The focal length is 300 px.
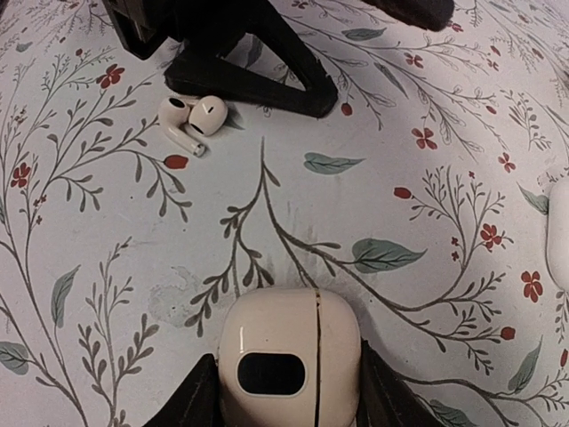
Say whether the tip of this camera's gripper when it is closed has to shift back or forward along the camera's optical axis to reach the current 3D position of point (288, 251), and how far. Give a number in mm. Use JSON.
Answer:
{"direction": "forward", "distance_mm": 21}

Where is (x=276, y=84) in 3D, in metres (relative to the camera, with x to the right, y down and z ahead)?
(-0.004, -0.057, 0.129)

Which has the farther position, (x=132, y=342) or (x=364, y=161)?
(x=364, y=161)

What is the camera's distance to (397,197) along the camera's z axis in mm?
125

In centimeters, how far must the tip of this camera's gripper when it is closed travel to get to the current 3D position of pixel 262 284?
3.2

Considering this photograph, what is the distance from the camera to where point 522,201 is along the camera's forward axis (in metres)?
0.129

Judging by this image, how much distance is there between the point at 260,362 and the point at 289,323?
1.4 cm

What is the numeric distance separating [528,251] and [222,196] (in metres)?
0.151

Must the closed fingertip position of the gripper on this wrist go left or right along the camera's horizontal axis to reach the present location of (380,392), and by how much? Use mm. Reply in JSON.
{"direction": "right", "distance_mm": 24}

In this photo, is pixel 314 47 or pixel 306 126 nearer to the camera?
pixel 306 126

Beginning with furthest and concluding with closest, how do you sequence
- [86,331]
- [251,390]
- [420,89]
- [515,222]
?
[420,89] → [515,222] → [86,331] → [251,390]

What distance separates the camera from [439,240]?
0.119 metres

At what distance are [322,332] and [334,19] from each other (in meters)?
0.187

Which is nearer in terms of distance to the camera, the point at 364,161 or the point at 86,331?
the point at 86,331

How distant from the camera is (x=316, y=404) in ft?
0.242

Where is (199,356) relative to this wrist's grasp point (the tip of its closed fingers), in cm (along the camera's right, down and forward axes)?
(-3.2, 0.0, 0.5)

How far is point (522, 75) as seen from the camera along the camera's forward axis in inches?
6.74

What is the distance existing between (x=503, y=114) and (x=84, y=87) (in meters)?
0.259

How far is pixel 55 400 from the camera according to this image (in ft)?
0.278

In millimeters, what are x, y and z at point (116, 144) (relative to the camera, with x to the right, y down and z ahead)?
(-82, -32, 129)

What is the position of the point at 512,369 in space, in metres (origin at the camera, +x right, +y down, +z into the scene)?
(0.103, 0.072, 0.097)

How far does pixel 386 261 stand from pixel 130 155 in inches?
4.80

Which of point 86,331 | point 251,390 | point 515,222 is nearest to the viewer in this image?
point 251,390

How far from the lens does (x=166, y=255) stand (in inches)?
4.39

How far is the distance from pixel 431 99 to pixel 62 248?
0.663 feet

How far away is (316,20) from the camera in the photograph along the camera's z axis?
17.0 cm

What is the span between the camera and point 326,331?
0.272 feet
